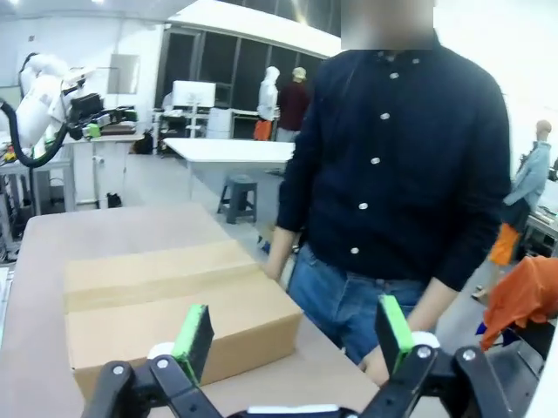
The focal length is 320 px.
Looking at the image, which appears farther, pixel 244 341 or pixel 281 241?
pixel 281 241

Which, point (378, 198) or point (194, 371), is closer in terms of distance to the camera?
point (194, 371)

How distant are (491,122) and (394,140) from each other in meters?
0.162

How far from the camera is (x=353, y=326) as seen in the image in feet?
1.973

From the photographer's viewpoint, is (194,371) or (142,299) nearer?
(194,371)

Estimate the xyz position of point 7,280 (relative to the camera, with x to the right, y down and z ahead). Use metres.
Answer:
(-0.606, 0.141, 0.529)

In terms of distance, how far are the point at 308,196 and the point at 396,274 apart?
249 millimetres

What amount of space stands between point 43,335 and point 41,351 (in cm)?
4.0

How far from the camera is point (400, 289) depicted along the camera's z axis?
0.555 meters

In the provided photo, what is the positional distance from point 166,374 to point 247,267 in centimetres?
46.0

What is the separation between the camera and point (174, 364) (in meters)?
0.094

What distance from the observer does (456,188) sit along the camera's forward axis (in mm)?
449

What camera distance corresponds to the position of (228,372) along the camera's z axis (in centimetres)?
42.8

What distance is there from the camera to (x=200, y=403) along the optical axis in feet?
0.256

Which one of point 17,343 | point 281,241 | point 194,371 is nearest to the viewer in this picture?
point 194,371

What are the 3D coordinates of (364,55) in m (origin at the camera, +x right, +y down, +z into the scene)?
(0.158, -0.286, 0.490)

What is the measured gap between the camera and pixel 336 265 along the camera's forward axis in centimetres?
61.2

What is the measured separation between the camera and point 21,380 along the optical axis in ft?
1.116

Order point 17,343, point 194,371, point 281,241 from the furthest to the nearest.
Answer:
1. point 281,241
2. point 17,343
3. point 194,371

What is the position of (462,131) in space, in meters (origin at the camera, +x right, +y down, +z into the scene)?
(0.281, -0.131, 0.406)

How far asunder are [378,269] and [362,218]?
102 mm

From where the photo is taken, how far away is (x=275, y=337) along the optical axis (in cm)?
44.5

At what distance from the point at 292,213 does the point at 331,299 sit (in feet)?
0.650
